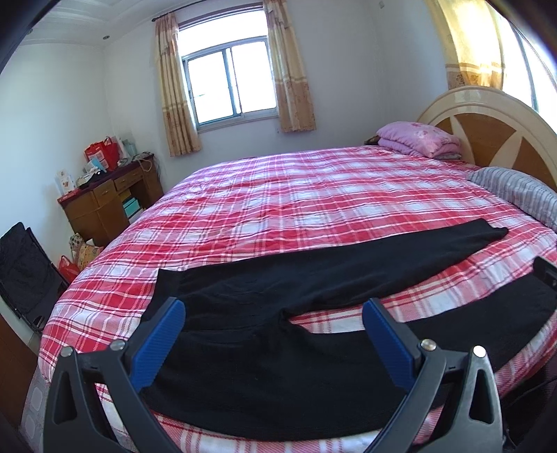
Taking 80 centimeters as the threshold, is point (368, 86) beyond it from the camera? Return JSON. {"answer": true}
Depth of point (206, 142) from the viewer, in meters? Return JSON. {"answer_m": 2.071}
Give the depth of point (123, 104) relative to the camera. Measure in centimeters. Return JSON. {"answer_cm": 172.3}
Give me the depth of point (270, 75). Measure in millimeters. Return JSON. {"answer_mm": 1761}
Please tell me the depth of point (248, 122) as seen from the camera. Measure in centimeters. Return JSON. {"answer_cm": 197.5}
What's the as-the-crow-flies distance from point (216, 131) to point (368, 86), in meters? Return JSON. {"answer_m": 1.721}
